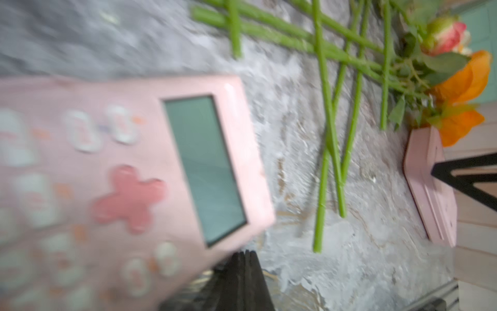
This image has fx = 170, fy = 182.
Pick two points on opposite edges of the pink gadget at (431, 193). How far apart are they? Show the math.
Actual span: about 18.9 cm
Edge pixels: (416, 129), (444, 245)
Apparent span = sqrt((444 - 416)^2 + (245 - 129)^2) = 119 px
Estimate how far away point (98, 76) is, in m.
0.067
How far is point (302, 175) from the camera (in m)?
0.128
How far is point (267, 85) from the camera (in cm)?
11.3
